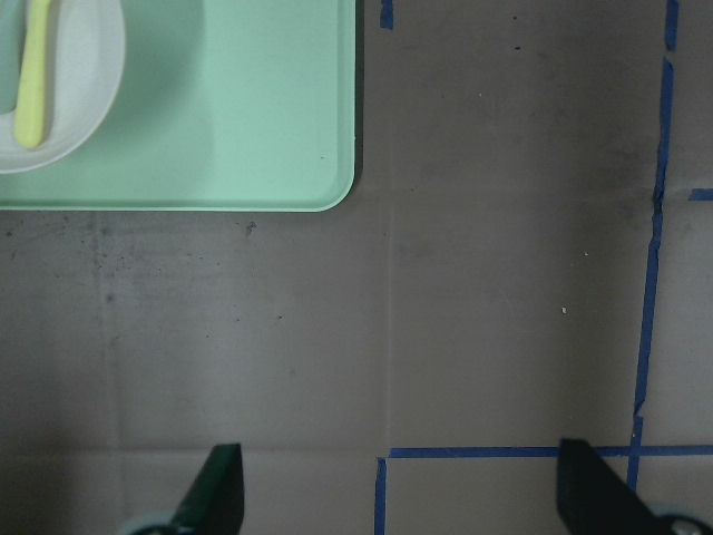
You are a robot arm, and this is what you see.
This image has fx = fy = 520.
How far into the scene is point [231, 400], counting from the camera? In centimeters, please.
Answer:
46.6 cm
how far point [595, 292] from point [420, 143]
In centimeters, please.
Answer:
20.3 cm
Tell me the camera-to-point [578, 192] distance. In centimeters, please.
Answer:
44.3 cm
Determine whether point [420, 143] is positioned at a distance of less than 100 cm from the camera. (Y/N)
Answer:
Y
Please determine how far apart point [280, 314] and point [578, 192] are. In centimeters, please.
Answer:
27.9 cm
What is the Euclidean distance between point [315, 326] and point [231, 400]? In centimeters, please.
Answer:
10.3 cm
